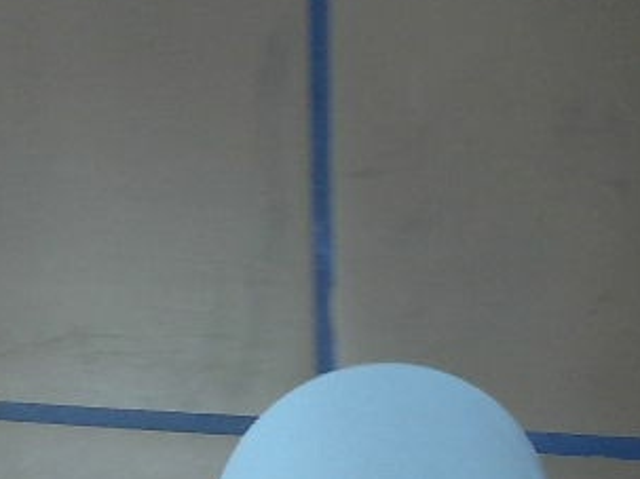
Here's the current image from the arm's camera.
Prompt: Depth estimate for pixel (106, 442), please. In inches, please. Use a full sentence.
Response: Along the camera's viewing axis, pixel (106, 442) is 19.2 in out.

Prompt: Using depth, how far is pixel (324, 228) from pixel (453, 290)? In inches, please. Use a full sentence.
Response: The distance from pixel (324, 228) to pixel (453, 290) is 2.6 in.

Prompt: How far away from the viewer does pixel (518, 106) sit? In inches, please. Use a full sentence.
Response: The estimated depth of pixel (518, 106) from the camera is 16.9 in.

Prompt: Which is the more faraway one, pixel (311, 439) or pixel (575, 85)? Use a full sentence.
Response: Between pixel (311, 439) and pixel (575, 85), the more distant from the lens is pixel (575, 85).

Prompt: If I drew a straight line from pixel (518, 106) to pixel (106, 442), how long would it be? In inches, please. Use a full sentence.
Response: Measured in 3D, the distance from pixel (518, 106) to pixel (106, 442) is 10.1 in.

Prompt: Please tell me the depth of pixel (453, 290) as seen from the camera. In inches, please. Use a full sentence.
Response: The distance from the camera to pixel (453, 290) is 17.3 in.

